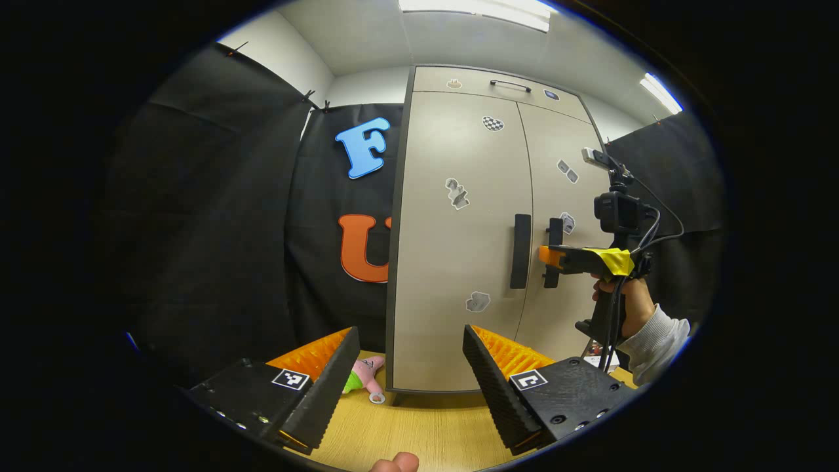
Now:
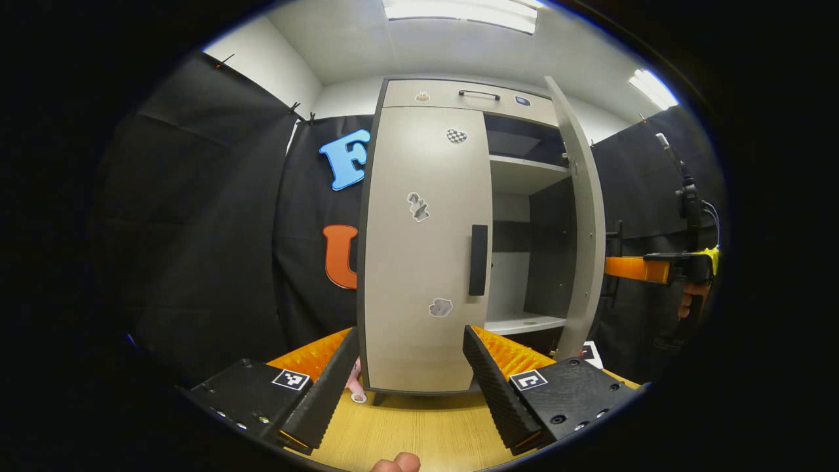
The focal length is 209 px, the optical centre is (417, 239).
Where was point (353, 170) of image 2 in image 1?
[371, 158]
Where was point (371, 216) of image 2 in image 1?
[406, 202]
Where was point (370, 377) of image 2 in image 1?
[395, 376]
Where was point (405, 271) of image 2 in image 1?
[442, 263]
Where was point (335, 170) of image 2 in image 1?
[352, 158]
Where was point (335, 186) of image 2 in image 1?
[352, 174]
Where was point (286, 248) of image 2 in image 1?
[299, 239]
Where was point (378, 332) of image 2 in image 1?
[409, 328]
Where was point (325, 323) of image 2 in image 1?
[339, 319]
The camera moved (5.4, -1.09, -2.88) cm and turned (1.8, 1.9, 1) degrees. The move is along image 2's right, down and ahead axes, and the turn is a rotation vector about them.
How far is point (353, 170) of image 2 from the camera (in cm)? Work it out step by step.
Same point in image 1: (371, 158)
Lens distortion: too large to triangulate
Estimated depth ≈ 85.1 cm
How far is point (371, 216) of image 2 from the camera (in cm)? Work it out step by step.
Same point in image 1: (406, 202)
Lens distortion: small
With the camera's turn undone = (406, 202) rotated by (-1.8, -1.9, -1) degrees = (399, 209)
Disparity in x = 399 − 371 = 28 px
Pixels from centre = 399 − 417 = -18 px
Depth = (focal length × move right − pixels from centre × move ahead) / disparity = (209 × 5.4 − (-18) × (-2.88)) / 28 = (1128.6 − 51.84) / 28 = 1076.76 / 28 = 38.5 cm
